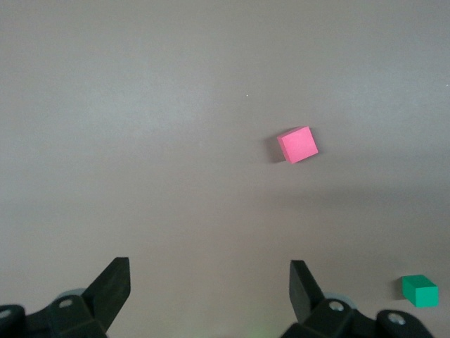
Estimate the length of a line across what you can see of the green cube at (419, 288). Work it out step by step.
True span ≈ 7.3 cm
Endpoints: (419, 274), (419, 307)
Span in pixels = 307 − 274 = 33 px
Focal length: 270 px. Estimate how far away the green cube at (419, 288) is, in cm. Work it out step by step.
Distance = focal length × true span / span in pixels = 270 × 7.3 / 33 = 59.7 cm
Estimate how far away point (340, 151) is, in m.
0.615
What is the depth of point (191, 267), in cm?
67.3
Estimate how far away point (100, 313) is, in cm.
12.3
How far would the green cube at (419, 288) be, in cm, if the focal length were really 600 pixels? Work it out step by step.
Distance = focal length × true span / span in pixels = 600 × 7.3 / 33 = 132.7 cm
